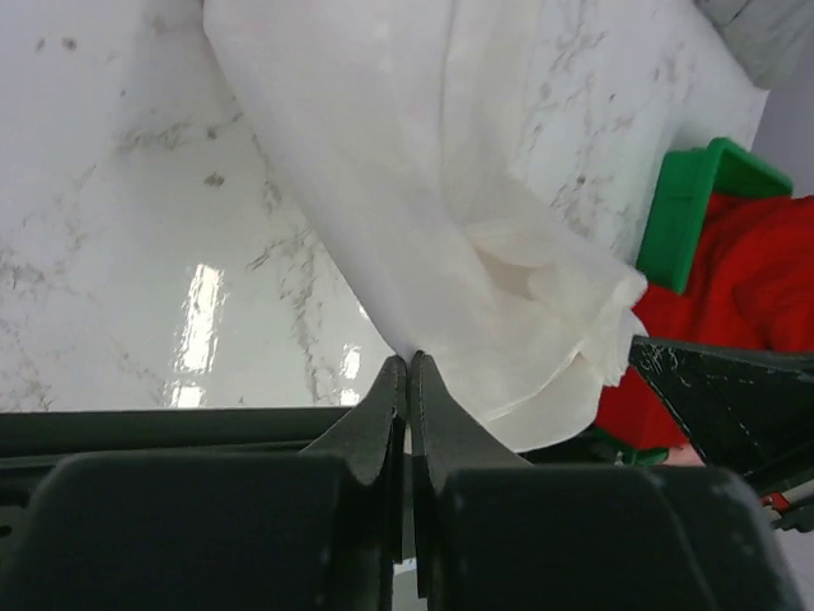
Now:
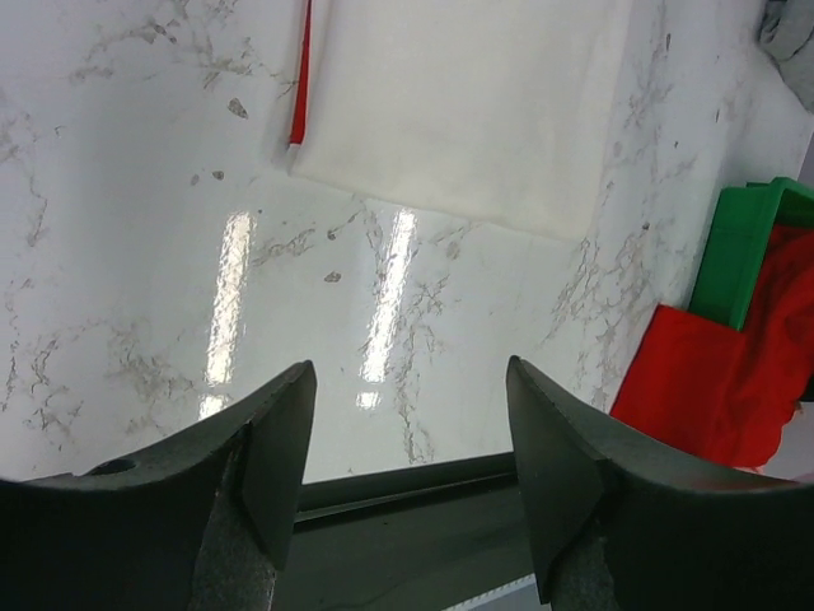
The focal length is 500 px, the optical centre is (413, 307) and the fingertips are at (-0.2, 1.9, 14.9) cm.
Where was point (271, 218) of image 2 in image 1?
[138, 104]
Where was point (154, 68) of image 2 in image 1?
out of view
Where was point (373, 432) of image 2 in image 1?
[269, 361]
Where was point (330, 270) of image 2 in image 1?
[210, 171]
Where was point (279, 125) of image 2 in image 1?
out of view
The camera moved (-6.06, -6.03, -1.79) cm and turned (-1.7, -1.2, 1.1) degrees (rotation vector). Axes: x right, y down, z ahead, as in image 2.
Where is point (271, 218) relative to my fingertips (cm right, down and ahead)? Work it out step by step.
In image 1: (138, 104)
Lens distortion: small
With the camera's turn undone = (138, 104) rotated by (1.7, 1.2, -1.1) degrees = (144, 94)
Shift in x = 144 - 271 = -127 px
Pixels from centre = 144 - 413 = -269 px
Depth = (focal length * move right - pixels from centre * move ahead) / shift = (500 * (-6.06) - (-269) * (-1.79)) / (-127) = (-3030 - 481.51) / (-127) = -3511.51 / (-127) = 27.6 cm
Right of the camera = (x - centre x) * depth / focal length = (271 - 413) * 27.6 / 500 = -7.8 cm
Down from the camera = (y - centre y) * depth / focal length = (218 - 307) * 27.6 / 500 = -4.9 cm
Offset = (right, down, depth) - fingertips = (-7.8, -4.9, 27.6) - (-0.2, 1.9, 14.9) = (-7.6, -6.8, 12.7) cm
Between the fingers? no
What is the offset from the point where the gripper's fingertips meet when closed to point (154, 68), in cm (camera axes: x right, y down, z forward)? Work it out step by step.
In image 1: out of view, so can't triangulate
Depth ≈ 21.9 cm
Right of the camera ≈ -11.5 cm
Down from the camera ≈ -10.6 cm
Offset = (right, down, depth) - fingertips = (-11.5, -10.6, 21.9) - (-0.2, 1.9, 14.9) = (-11.3, -12.5, 7.0) cm
Between the fingers? no
